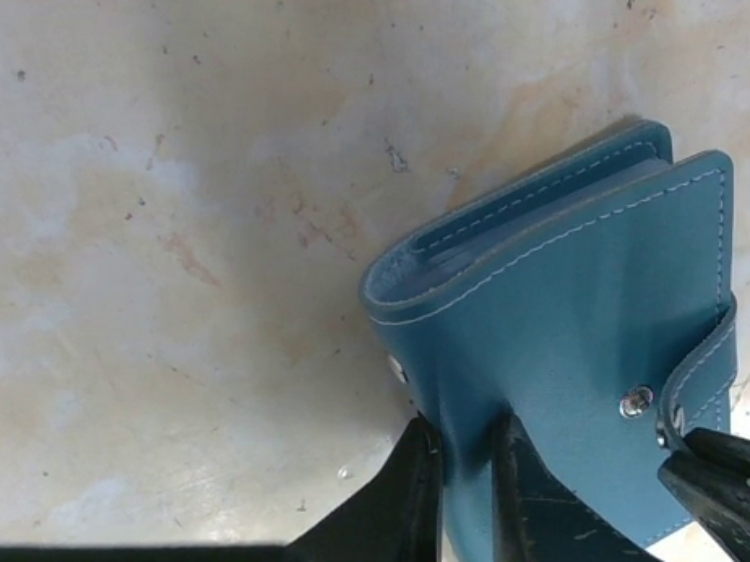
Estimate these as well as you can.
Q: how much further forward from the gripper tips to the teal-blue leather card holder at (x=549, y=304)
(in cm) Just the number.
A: 0.9
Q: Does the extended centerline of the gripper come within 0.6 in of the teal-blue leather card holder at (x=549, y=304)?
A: Nope
